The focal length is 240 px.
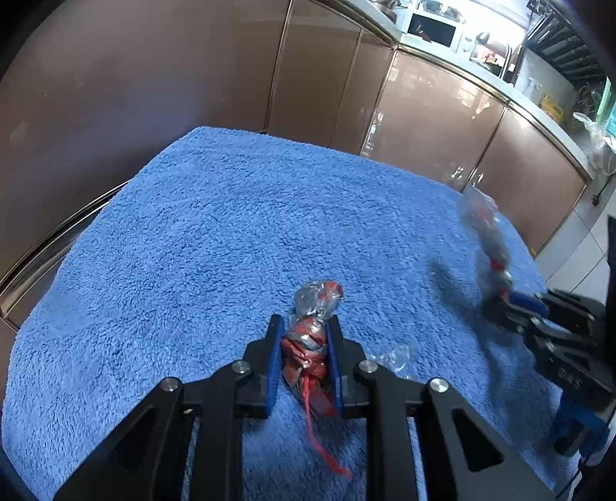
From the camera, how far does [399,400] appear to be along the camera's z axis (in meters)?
0.060

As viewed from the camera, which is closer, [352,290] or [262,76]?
[352,290]

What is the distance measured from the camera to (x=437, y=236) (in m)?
0.220

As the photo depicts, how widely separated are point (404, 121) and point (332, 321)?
89.6 cm

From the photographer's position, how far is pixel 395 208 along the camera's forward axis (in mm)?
234

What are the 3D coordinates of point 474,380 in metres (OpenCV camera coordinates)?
(0.124, 0.088, 0.122)

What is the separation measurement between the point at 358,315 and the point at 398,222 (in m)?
0.119

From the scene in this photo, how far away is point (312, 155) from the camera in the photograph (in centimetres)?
27.7

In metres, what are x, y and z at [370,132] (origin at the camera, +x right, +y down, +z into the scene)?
(0.267, -0.510, 0.830)

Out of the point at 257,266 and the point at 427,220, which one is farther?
the point at 427,220

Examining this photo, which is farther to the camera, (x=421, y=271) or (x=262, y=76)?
(x=262, y=76)

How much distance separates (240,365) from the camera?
3.03 inches

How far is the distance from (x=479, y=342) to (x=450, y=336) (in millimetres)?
35

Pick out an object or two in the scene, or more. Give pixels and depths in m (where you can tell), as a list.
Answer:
- microwave (432, 28)
- blue towel (212, 231): 0.167 m

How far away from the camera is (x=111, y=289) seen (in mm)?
118

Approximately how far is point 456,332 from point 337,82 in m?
0.606

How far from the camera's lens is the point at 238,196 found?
198 mm

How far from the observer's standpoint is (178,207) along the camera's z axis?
0.579 feet
